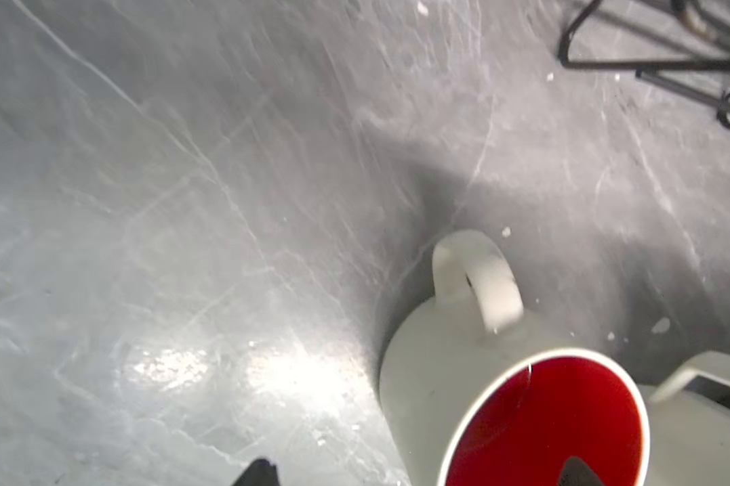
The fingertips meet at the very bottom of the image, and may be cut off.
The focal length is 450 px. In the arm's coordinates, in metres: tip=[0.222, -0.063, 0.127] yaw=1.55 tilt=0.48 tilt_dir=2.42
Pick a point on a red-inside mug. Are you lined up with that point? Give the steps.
Red-inside mug: pixel (541, 470)
Where the gripper would land: (342, 319)
Error right in the picture ≈ 0.076 m
Error up in the picture ≈ -0.056 m
Picture right, in the arm's axes = (cos(yaw), sin(yaw)) = (cos(1.55), sin(1.55)) = (0.021, 1.000)
Picture up, in the arm's axes = (-sin(yaw), cos(yaw)) = (-1.000, 0.021)
Move = error right × picture right + error up × picture up = 0.076 × (0.021, 1.000) + (-0.056) × (-1.000, 0.021) = (0.058, 0.075) m
New position = tip + move = (0.222, -0.063) + (0.058, 0.075) = (0.280, 0.012) m
Length of the move = √(0.058² + 0.075²) = 0.095 m
Lined up (within 0.02 m)? 0.095 ≥ 0.02, so no
